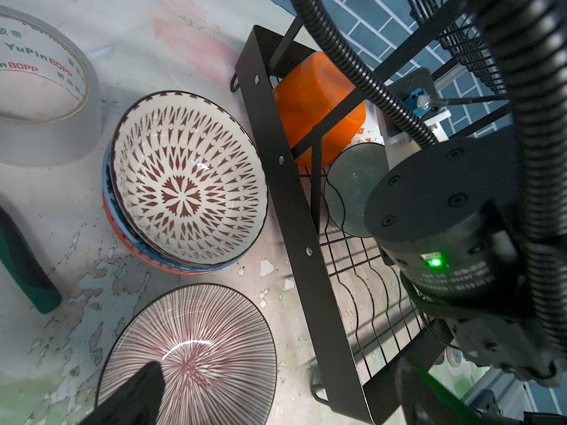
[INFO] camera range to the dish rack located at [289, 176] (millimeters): 253
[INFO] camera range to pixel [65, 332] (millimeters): 161
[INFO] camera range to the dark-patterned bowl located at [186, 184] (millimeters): 205
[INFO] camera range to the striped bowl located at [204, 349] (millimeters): 196
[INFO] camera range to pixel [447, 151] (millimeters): 117
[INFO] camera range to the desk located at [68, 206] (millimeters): 188
